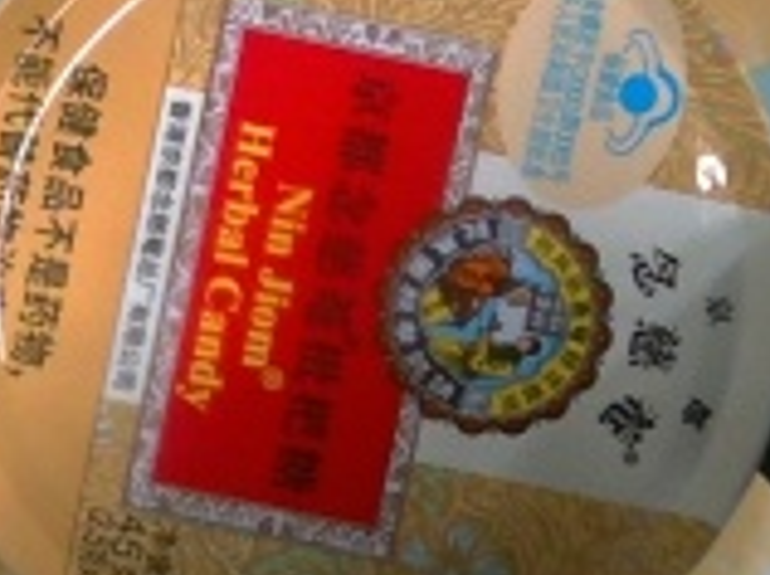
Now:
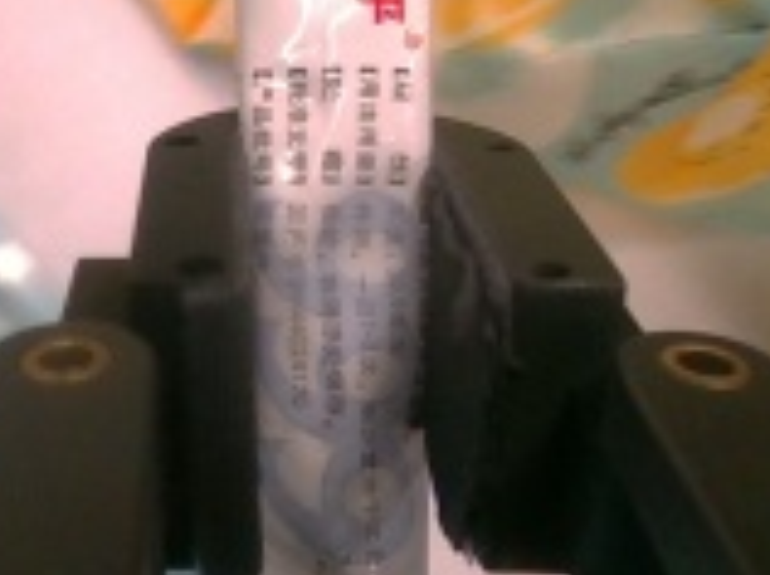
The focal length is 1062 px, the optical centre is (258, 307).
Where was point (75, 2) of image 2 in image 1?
out of view
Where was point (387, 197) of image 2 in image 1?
moved
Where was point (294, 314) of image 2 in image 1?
moved
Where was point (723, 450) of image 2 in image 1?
on the gripper
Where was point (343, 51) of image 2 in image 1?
moved
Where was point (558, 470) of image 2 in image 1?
on the gripper
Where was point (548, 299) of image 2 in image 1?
on the gripper
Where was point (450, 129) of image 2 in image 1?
on the gripper
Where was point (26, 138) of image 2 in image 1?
out of view
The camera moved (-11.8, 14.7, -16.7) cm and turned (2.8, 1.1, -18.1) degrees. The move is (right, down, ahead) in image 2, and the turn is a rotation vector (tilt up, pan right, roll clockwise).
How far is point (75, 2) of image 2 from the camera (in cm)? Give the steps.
Match in image 1: out of view, so can't triangulate
Depth ≈ 24.1 cm
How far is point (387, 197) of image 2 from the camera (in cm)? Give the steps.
Match in image 1: it moved, so can't triangulate
Depth ≈ 9.0 cm
